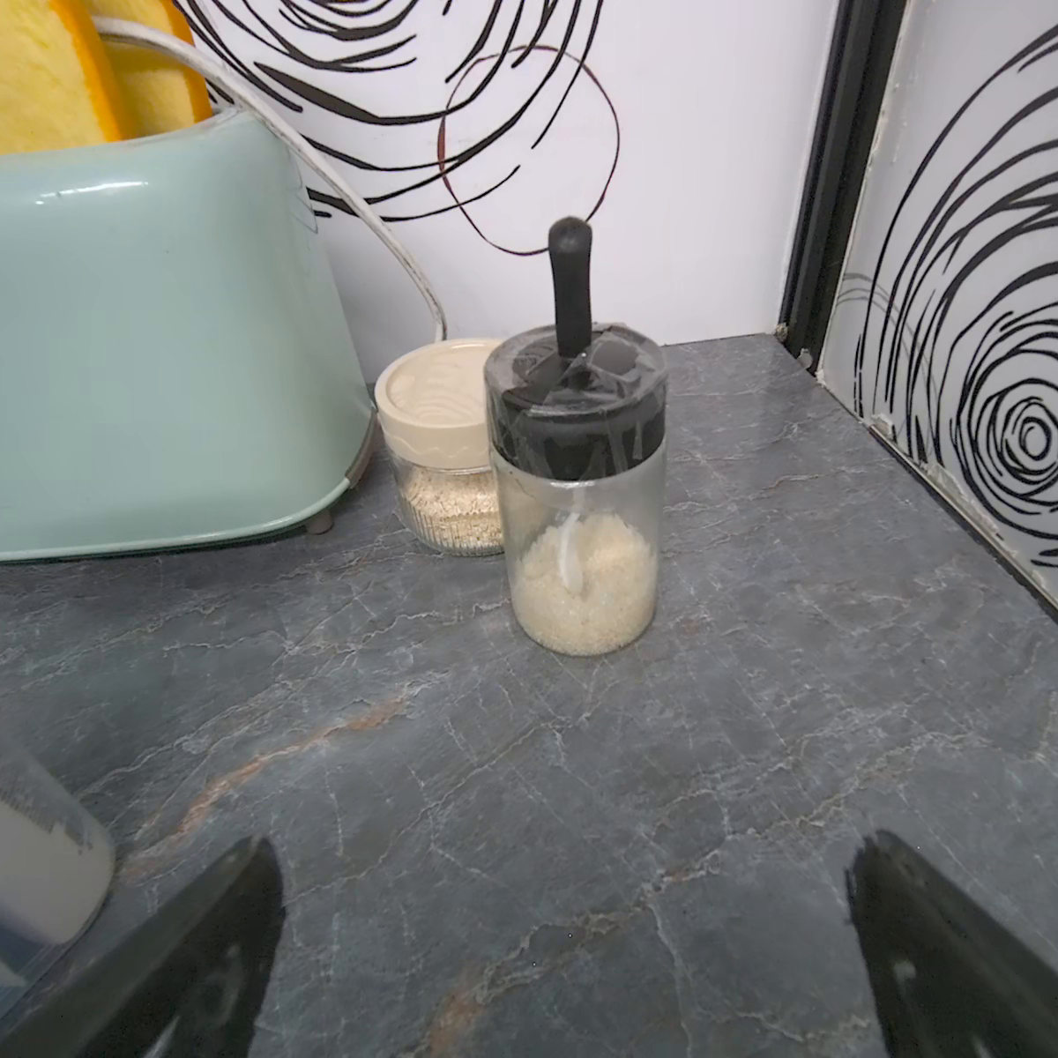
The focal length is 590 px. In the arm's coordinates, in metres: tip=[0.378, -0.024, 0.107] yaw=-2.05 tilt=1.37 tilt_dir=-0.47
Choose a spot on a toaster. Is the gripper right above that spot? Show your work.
Toaster: at (40, 337)
Where the gripper would land: (591, 1048)
Offset right in the picture ≈ -0.199 m
Offset up in the picture ≈ 0.168 m
Picture right, in the arm's axes = (cos(yaw), sin(yaw)) = (cos(-2.05), sin(-2.05)) = (-0.461, -0.887)
Picture up, in the arm's axes = (-sin(yaw), cos(yaw)) = (0.887, -0.461)
Move = offset right × picture right + offset up × picture up = -0.199 × (-0.461, -0.887) + 0.168 × (0.887, -0.461) = (0.241, 0.099) m
Target = tip + move = (0.378, -0.024) + (0.241, 0.099) = (0.619, 0.075) m
Length of the move = √(0.241² + 0.099²) = 0.261 m
Lined up (within 0.02 m)? 0.261 ≥ 0.02, so no
